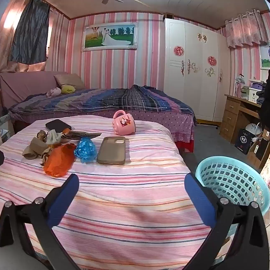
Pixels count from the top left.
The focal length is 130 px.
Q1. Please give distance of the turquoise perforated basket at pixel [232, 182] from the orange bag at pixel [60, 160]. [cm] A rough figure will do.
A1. Best guess: 54 centimetres.

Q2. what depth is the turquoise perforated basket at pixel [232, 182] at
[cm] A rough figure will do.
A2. The depth is 33 centimetres.

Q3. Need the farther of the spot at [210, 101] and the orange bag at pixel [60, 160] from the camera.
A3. The spot at [210, 101] lies farther out.

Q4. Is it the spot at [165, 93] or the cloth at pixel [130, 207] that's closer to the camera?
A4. the cloth at pixel [130, 207]

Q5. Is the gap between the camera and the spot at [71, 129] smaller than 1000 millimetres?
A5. yep

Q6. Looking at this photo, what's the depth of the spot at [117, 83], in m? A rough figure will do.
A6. The depth is 2.79 metres.

